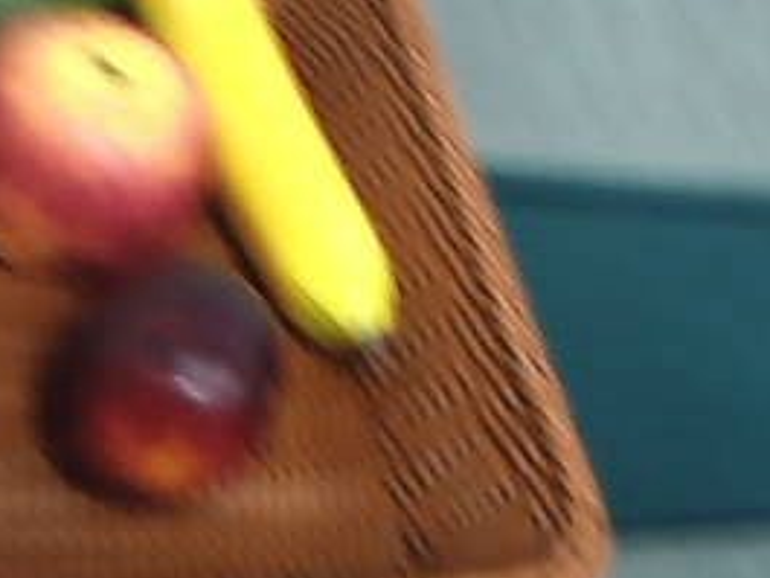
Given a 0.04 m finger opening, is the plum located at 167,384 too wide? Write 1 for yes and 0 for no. 1
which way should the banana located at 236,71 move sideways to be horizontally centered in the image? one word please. right
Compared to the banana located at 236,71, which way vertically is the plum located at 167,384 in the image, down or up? down
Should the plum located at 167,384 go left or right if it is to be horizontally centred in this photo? right
